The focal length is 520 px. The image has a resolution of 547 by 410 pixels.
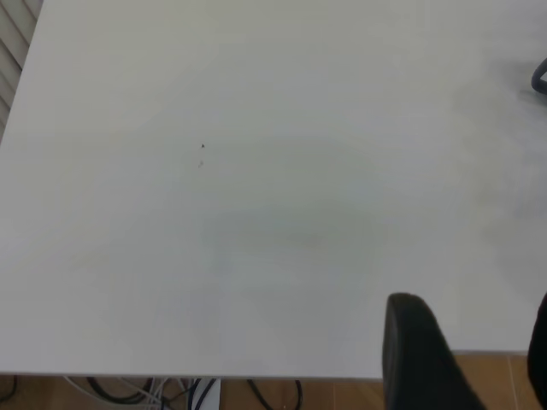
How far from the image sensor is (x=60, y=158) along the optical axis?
1.807 feet

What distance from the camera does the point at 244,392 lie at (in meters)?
1.180

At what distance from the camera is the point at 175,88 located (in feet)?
1.925

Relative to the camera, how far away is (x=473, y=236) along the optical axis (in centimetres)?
49.8

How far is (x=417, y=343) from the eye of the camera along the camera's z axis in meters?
0.098

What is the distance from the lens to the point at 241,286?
483mm

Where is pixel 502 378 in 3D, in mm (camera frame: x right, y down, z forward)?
(500, 376, 1184)

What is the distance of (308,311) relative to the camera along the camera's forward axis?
47.1cm

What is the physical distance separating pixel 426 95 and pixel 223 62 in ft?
0.755

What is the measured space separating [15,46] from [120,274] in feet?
1.200

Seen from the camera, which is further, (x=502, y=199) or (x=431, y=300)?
(x=502, y=199)

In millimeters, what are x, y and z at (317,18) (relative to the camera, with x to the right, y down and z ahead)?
(45, -230, 626)

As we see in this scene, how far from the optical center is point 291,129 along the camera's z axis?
0.558 meters

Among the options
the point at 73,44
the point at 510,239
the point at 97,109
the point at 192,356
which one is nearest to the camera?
the point at 192,356

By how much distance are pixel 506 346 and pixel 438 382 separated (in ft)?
1.357

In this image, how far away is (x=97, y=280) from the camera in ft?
1.607

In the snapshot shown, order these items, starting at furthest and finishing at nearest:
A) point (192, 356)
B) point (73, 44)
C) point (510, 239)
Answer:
point (73, 44) > point (510, 239) > point (192, 356)

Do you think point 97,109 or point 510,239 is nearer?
point 510,239

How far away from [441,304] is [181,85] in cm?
35.9

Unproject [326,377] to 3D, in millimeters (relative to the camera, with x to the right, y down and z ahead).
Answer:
(40, 141, 447)

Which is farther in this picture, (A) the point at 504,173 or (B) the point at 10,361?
(A) the point at 504,173

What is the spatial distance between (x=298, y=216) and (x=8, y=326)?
11.12 inches

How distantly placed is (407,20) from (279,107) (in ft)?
0.630
